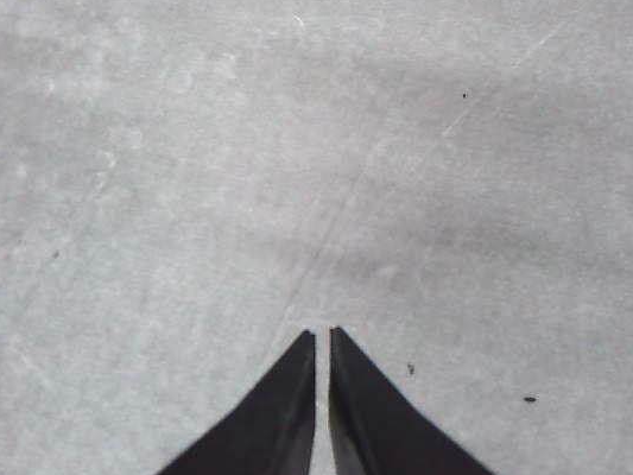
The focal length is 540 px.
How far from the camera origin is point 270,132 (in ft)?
0.95

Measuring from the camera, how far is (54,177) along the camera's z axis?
0.989 ft

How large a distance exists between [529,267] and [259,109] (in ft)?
0.53

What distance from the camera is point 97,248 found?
0.945 feet

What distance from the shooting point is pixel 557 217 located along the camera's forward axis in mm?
258

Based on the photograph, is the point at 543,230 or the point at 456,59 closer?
the point at 543,230

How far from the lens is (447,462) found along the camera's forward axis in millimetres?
73

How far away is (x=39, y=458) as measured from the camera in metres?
0.27

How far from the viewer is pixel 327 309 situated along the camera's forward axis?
0.26 metres

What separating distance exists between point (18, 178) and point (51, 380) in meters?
0.11

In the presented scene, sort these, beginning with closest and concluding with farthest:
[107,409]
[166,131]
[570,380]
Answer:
[570,380] → [107,409] → [166,131]

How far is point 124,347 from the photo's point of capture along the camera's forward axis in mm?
274

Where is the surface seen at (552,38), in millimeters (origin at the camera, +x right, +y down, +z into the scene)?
(124, -104, 278)

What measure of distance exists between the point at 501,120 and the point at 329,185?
0.309 ft

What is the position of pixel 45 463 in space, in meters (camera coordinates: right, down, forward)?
(-0.131, 0.109, 0.266)

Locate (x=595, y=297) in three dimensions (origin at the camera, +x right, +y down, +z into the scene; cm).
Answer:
(12.8, 2.7, 24.8)

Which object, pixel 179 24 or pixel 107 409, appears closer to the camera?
pixel 107 409

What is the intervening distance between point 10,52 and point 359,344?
0.27m

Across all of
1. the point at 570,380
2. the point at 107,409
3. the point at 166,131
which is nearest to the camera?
the point at 570,380

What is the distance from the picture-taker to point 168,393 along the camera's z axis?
26.6 centimetres

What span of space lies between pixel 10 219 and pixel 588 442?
0.31 meters

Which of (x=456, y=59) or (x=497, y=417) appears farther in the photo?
(x=456, y=59)

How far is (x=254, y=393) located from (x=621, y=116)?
9.86 inches
